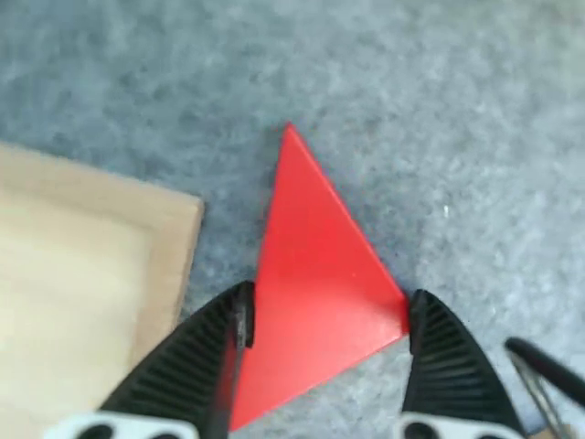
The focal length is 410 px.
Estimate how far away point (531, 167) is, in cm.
11.4
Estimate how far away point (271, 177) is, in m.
0.116
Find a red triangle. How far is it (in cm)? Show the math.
Location: (332, 306)
Opposite edges: (257, 276), (406, 302)
Span in pixels = sqrt((406 - 257)^2 + (302 - 276)^2) = 151 px
Physical span: about 4.2 cm
Depth = focal length * physical span / span in pixels = 410 * 4.2 / 151 = 11.4 cm
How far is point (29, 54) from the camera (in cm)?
10.9
